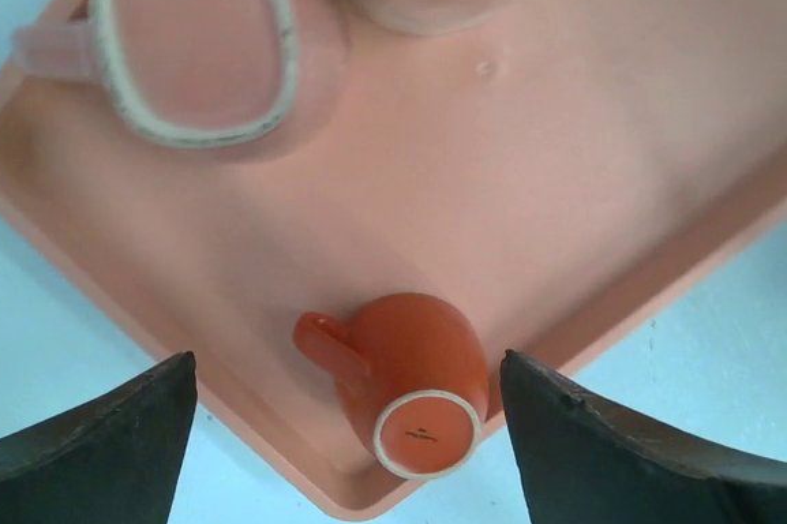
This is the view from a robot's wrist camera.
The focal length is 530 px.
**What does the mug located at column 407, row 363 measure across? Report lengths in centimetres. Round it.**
6

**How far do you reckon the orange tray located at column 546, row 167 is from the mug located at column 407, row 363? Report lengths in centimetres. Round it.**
10

